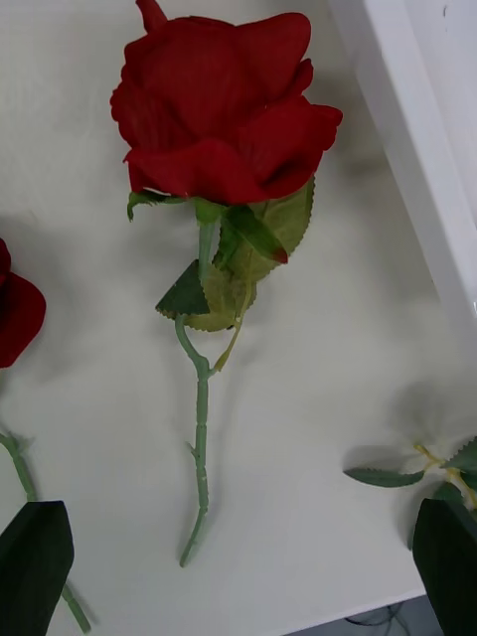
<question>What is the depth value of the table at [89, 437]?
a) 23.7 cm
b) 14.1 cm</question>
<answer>a) 23.7 cm</answer>
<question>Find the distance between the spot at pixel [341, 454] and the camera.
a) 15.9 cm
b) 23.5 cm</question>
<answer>b) 23.5 cm</answer>
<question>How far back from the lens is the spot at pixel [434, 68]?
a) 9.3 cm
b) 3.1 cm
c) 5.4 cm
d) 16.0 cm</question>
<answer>d) 16.0 cm</answer>
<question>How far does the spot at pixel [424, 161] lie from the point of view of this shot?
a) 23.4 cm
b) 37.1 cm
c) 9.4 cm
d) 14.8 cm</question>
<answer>d) 14.8 cm</answer>
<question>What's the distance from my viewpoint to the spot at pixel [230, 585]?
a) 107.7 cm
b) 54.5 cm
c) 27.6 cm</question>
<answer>c) 27.6 cm</answer>
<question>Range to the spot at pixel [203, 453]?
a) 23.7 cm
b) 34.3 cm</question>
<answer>a) 23.7 cm</answer>
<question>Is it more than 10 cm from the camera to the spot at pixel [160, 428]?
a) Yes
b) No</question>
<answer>a) Yes</answer>
